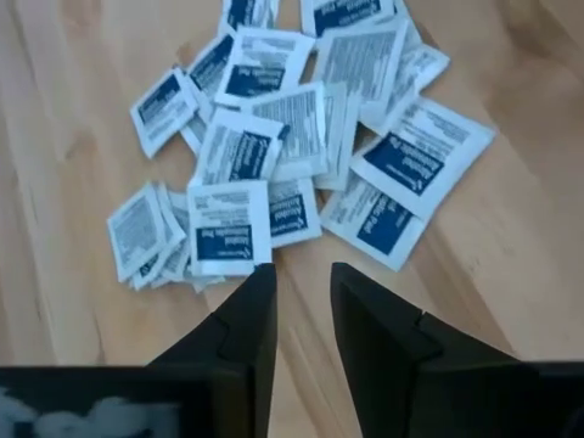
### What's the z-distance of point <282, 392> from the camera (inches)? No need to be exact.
8 inches

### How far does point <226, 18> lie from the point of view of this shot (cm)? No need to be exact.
25 centimetres

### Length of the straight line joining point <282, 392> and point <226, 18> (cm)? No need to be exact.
23 centimetres

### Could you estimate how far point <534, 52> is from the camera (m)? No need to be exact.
0.18 metres

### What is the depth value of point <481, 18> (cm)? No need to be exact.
19 centimetres

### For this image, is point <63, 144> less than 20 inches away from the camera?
yes

